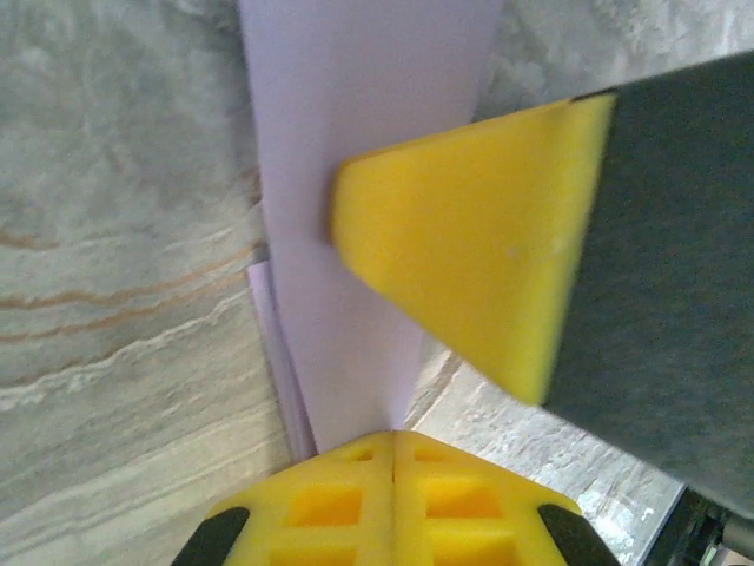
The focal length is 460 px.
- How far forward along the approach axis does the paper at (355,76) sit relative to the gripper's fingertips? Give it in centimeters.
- 1.2 cm.
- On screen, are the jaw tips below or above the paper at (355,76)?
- Below.
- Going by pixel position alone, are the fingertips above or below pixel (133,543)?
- Above.
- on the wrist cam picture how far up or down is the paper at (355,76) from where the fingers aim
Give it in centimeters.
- 7.0 cm up.
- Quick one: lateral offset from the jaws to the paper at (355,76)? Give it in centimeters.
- 0.6 cm to the left.
